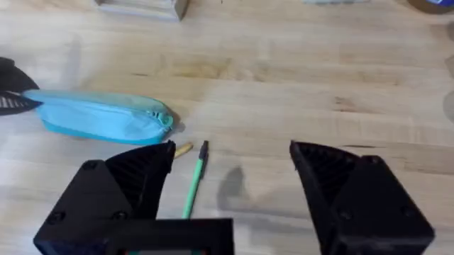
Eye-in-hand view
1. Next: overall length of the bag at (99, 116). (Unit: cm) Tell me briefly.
Maybe 22.7 centimeters.
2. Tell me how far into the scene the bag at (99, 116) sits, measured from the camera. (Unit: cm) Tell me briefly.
39.1 centimeters.
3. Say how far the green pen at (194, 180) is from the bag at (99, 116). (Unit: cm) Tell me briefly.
About 17.6 centimeters apart.
